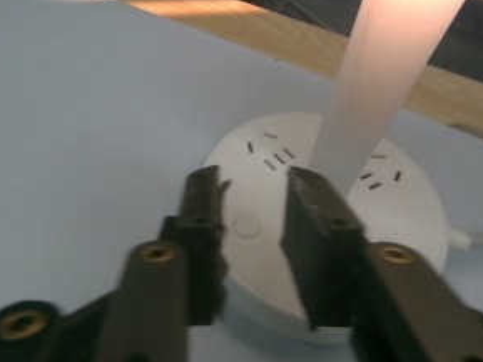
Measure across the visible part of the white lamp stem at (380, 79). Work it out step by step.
Real size ≈ 2.1 cm
Edges: (345, 58), (407, 95)
Size in the image = √((407 - 345)² + (95 - 58)²) = 72 px
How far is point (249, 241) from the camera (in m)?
0.153
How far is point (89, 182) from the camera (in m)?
0.204
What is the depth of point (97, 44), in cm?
28.3
